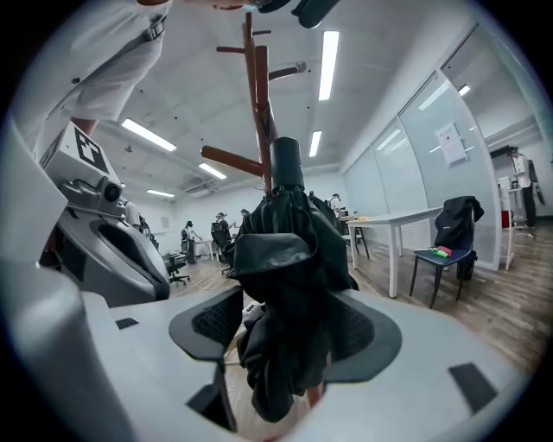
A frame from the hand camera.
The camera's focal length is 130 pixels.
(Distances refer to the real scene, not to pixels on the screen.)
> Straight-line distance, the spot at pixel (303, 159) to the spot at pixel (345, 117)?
~2.12 m
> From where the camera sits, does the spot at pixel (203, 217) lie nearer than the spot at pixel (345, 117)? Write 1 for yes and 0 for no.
0
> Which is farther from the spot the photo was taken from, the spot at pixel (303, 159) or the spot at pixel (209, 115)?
The spot at pixel (303, 159)
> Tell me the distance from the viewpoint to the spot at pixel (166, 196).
~5.15 m
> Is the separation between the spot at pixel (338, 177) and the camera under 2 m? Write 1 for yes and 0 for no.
0
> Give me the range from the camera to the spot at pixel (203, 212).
~5.56 m
